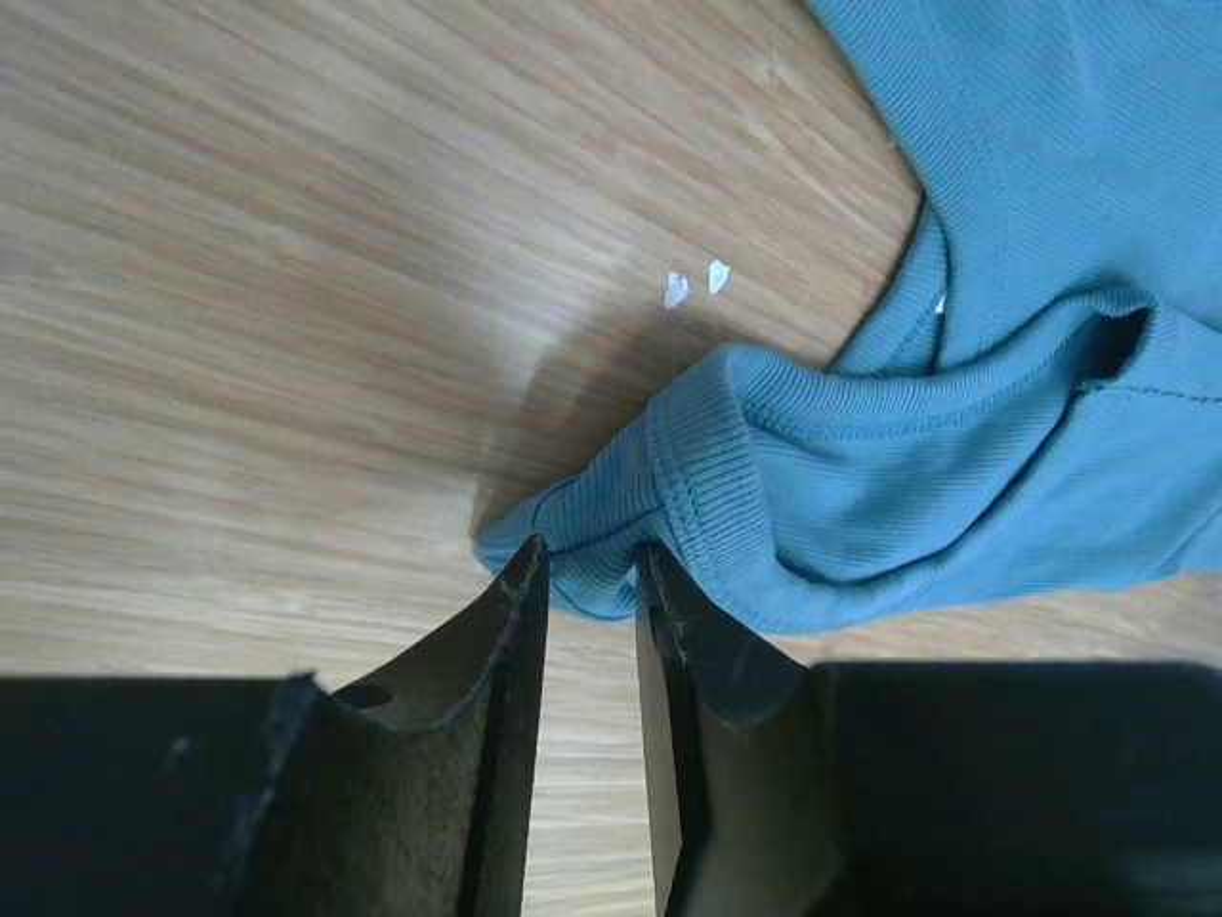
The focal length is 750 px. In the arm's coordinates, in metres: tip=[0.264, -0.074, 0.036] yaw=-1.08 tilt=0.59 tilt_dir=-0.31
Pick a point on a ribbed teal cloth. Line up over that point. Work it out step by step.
Ribbed teal cloth: pixel (1012, 434)
Going straight down, the gripper lands at: (580, 536)
Error right in the picture: about 0.138 m
Error up in the picture: about -0.007 m, ignoring height (the point only appears above the landing spot because of the viewpoint)
Picture right, in the arm's axes = (cos(yaw), sin(yaw)) = (cos(-1.08), sin(-1.08)) = (0.471, -0.882)
Picture up, in the arm's axes = (-sin(yaw), cos(yaw)) = (0.882, 0.471)
Move = error right * picture right + error up * picture up = 0.138 * (0.471, -0.882) + (-0.007) * (0.882, 0.471) = (0.059, -0.125) m
New position = tip + move = (0.264, -0.074) + (0.059, -0.125) = (0.323, -0.199) m
Distance to move = sqrt(0.059^2 + (-0.125)^2) = 0.138 m
Lined up to begin with (within 0.02 m)? 0.138 >= 0.02, so no
